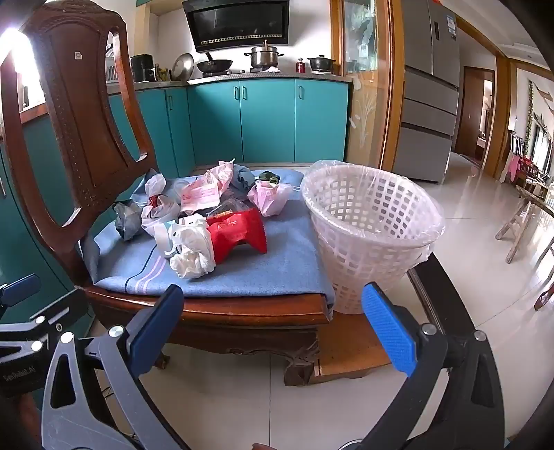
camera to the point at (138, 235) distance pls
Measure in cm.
It's about 35.2cm away.
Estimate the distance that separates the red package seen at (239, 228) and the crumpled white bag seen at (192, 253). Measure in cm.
It comes to 7.1cm.
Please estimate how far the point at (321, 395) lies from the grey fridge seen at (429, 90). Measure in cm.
About 200.8cm, straight-line.
